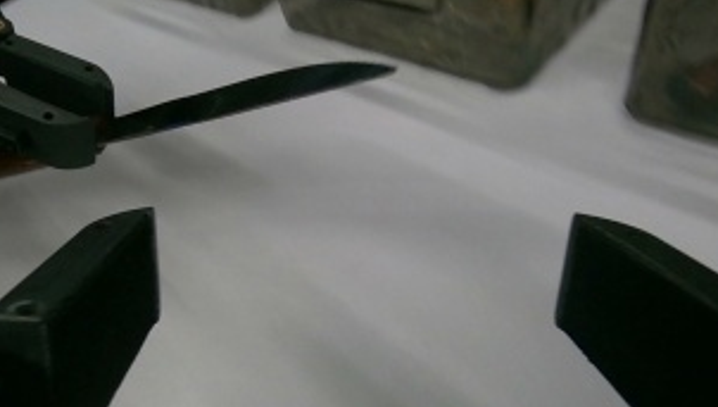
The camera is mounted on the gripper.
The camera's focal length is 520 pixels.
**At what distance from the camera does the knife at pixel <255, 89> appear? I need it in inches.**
5.5 inches or so.

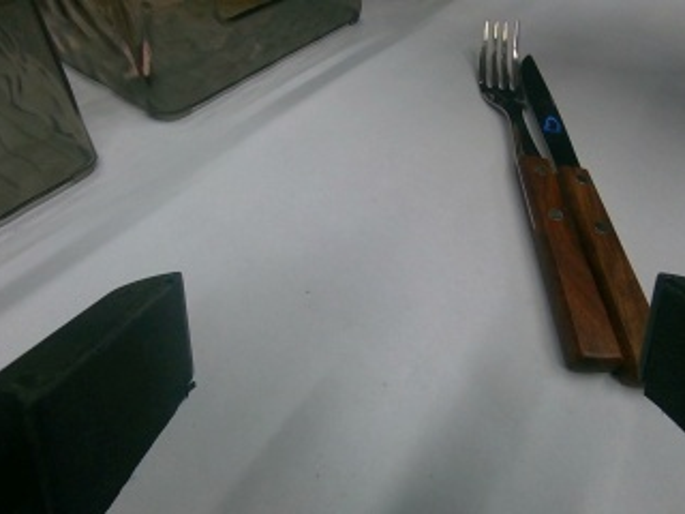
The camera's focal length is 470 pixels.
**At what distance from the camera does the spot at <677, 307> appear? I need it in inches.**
2.9 inches or so.

